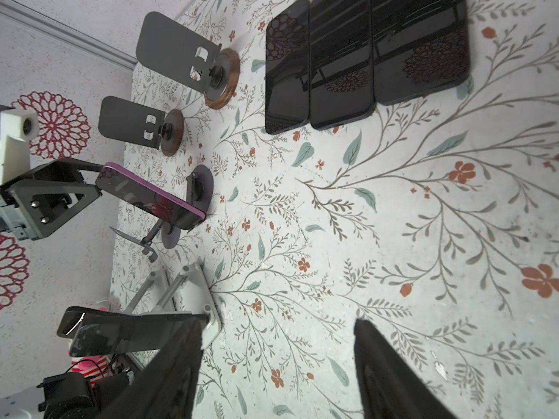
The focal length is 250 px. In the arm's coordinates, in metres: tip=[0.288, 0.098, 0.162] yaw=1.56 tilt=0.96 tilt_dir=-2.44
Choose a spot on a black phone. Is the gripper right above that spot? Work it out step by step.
Black phone: at (286, 45)
Spot straight below the gripper: (404, 284)
Error right in the image ≈ -0.111 m
Error up in the image ≈ 0.260 m
Image right, in the arm's axes = (cos(yaw), sin(yaw)) = (cos(1.56), sin(1.56)) = (0.011, 1.000)
Image up, in the arm's axes = (-sin(yaw), cos(yaw)) = (-1.000, 0.011)
Move = error right × image right + error up × image up = -0.111 × (0.011, 1.000) + 0.260 × (-1.000, 0.011) = (-0.261, -0.108) m
New position = tip + move = (0.288, 0.098) + (-0.261, -0.108) = (0.027, -0.010) m
Distance to move = √((-0.261)² + (-0.108)²) = 0.282 m
Lined up (within 0.02 m)? 0.282 ≥ 0.02, so no
